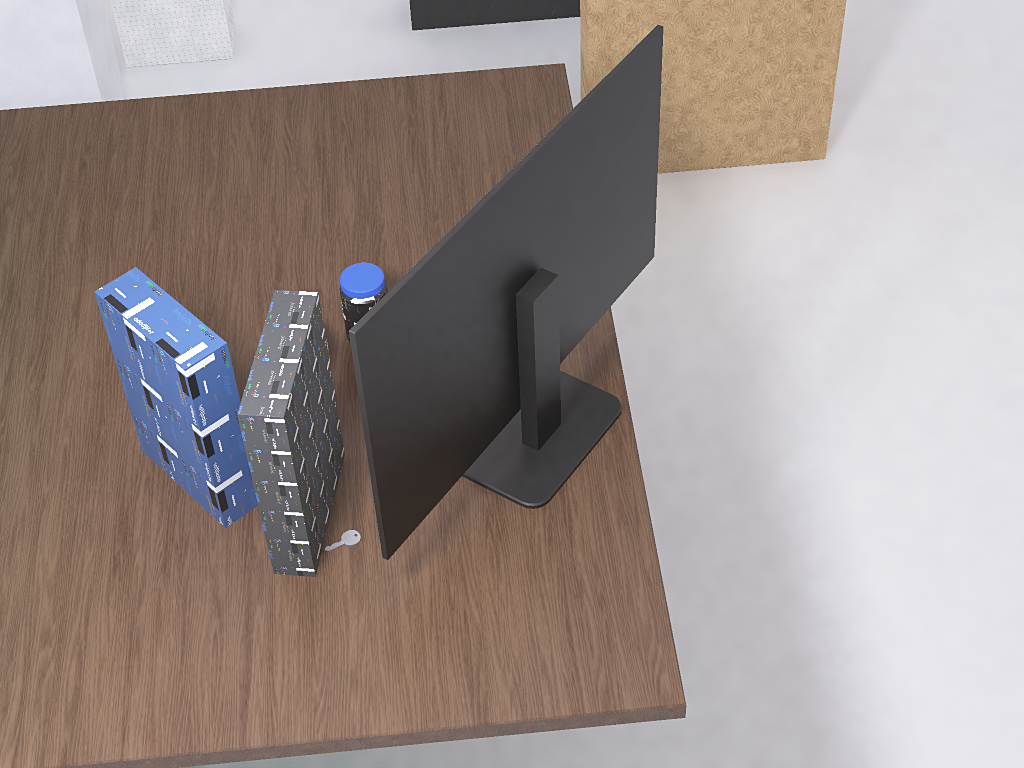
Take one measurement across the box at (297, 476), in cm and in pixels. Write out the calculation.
Physical size ≈ 34.3 cm
Opposite edges: (270, 305), (314, 576)
Size in pixels = √((314 − 270)² + (576 − 305)²) = 275 px
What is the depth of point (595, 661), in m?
1.96
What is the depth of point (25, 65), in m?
3.47
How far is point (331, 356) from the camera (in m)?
2.32
